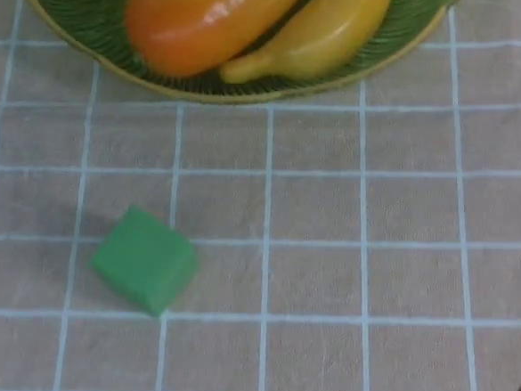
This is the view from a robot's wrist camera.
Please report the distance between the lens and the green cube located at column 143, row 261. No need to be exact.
36cm.
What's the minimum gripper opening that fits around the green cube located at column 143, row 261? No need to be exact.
Maybe 4cm.
